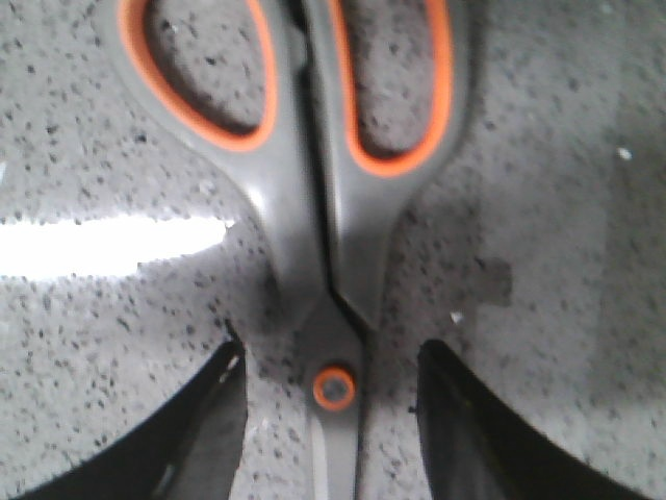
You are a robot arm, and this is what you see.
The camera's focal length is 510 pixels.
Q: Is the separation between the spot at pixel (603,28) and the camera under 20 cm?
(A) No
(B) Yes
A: B
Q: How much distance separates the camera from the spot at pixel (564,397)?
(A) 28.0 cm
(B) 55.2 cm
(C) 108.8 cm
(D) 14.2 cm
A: D
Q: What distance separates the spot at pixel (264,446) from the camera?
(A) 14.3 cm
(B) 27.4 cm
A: A
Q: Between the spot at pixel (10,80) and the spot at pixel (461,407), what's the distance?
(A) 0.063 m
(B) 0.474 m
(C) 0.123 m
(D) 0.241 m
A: C
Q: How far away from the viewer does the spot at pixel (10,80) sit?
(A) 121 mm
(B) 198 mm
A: A
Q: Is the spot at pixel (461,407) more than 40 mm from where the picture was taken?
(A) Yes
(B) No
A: A
